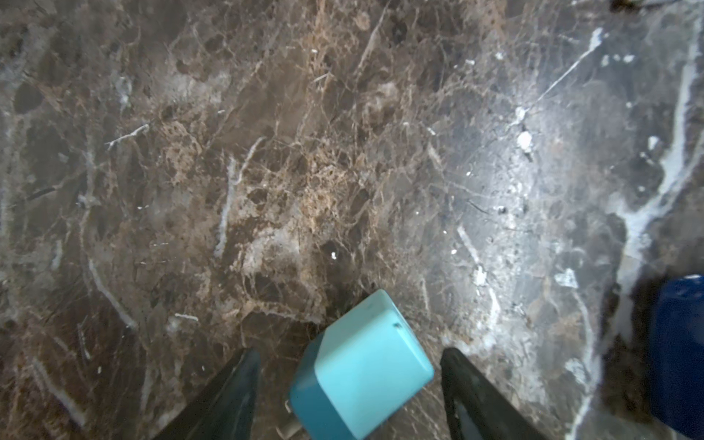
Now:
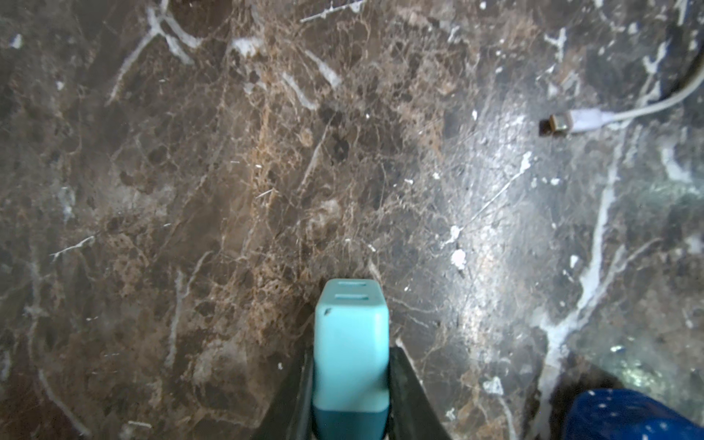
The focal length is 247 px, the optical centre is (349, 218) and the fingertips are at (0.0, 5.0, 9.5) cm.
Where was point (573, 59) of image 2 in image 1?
out of view
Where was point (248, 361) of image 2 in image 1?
[300, 251]
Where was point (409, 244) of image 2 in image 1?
[471, 127]
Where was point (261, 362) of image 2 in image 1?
[314, 251]
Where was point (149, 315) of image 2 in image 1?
[200, 203]
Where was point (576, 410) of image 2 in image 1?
[671, 294]
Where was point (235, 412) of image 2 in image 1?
[286, 304]
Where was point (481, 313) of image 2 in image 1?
[550, 199]
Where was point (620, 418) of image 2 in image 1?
out of view
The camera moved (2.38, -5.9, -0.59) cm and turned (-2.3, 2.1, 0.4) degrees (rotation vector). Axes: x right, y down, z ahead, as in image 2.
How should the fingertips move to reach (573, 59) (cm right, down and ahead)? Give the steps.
Match in image 1: out of view, so can't triangulate
Estimated depth ≈ 12.3 cm
Right of the camera ≈ 11.2 cm
Down from the camera ≈ -7.4 cm
Offset = (right, down, depth) - fingertips = (11.2, -7.4, 12.3) - (0.0, 5.0, 9.5) = (11.2, -12.4, 2.8) cm
Between the fingers? no
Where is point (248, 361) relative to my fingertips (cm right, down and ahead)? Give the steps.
Match in image 1: (300, 251)
Lens distortion: small
Without the rotation = (300, 251) rotated by (2.3, -2.1, -0.4) degrees = (291, 242)
Parallax in y = 242 - 361 = -119 px
Pixels from centre = 242 - 218 = 24 px
Depth = (focal length × move down - pixels from centre × move ahead) / parallax = (247 × (-5.9) - 24 × (-0.59)) / (-119) = (-1457.3 - (-14.16)) / (-119) = -1443.14 / (-119) = 12.1 cm
Right of the camera ≈ -5.0 cm
Down from the camera ≈ 6.5 cm
Offset = (right, down, depth) - fingertips = (-5.0, 6.5, 12.1) - (0.0, 5.0, 9.5) = (-5.0, 1.5, 2.6) cm
Between the fingers? no
